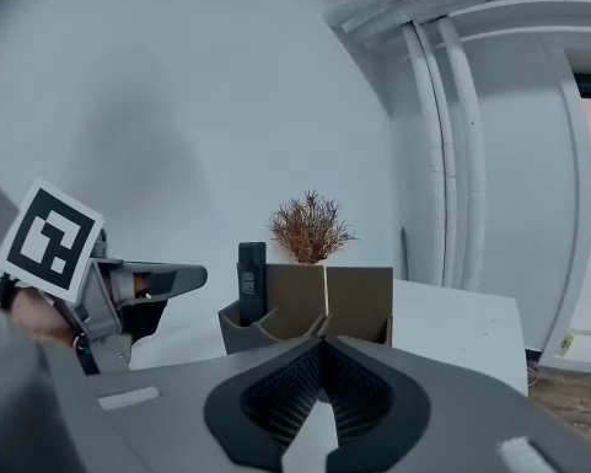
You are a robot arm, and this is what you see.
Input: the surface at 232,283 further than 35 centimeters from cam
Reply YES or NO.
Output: YES.
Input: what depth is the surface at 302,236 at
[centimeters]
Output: It's roughly 48.8 centimeters from the lens.
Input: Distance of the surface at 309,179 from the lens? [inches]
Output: It's roughly 25.8 inches from the lens.
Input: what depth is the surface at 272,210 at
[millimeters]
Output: 578 millimeters, roughly.
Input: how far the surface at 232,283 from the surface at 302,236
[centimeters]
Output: Around 23.8 centimeters, point to point.
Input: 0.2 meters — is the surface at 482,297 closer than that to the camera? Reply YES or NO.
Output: NO.
